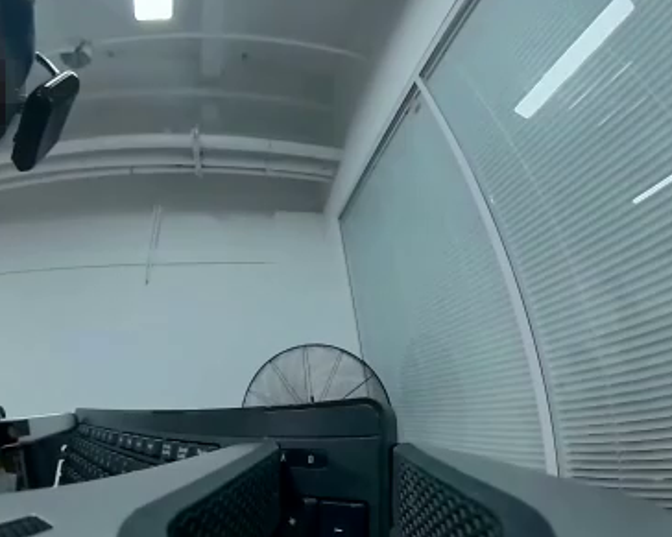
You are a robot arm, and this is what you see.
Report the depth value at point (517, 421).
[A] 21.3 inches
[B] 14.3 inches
A

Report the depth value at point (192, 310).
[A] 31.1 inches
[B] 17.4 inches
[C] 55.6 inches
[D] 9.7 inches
C

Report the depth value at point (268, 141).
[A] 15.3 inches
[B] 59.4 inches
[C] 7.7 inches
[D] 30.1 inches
B

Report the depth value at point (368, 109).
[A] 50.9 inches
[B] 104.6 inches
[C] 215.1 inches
A

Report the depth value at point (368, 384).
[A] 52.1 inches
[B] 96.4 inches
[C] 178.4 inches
A

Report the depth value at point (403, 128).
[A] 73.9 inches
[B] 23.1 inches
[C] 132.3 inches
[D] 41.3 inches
D

